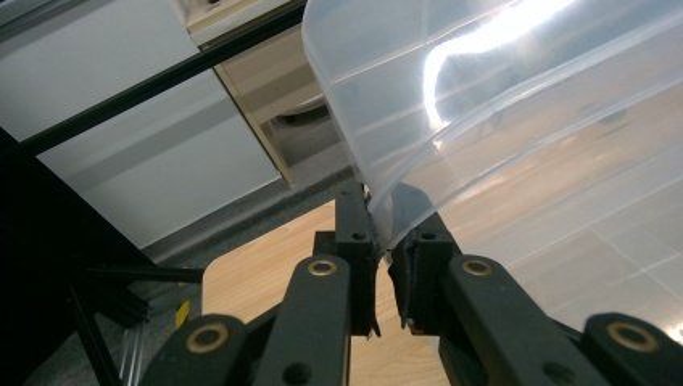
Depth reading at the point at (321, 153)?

Around 1.67 meters

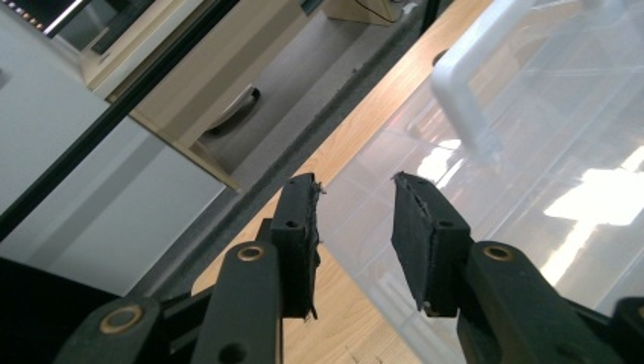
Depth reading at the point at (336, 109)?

Around 1.56 meters

